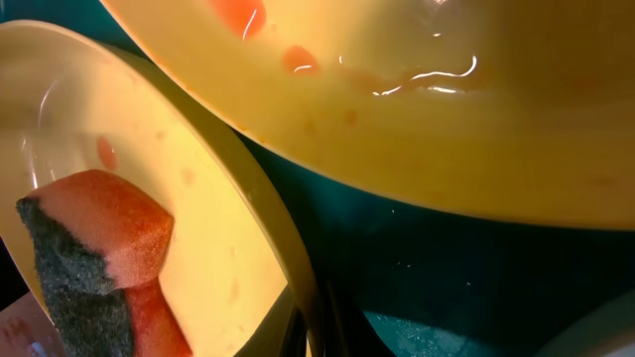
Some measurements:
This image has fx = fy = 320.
is the spot at (330, 64) further away than 10 centimetres from cam
Answer yes or no.
no

ok so the spot at (138, 178) and the spot at (538, 178), which one is further away from the camera in this shot
the spot at (138, 178)

From the spot at (481, 213), how far is the spot at (564, 143) in cm? Round it.
2 centimetres

How much distance lies between the spot at (330, 64) and the spot at (138, 178), point to point in cm? Round it.
9 centimetres

Along the viewing direction, how far away is the spot at (77, 323) in cm? Round it.
12 centimetres

I want to know how far the spot at (481, 213) is from the camera. In cm, please. Round it.
5 centimetres

So how far away from us is the spot at (445, 304) in this picture in cm? Round it.
8 centimetres

How long would a straight line from the spot at (445, 304) to the spot at (538, 178) be in cm? Round it.
4 centimetres

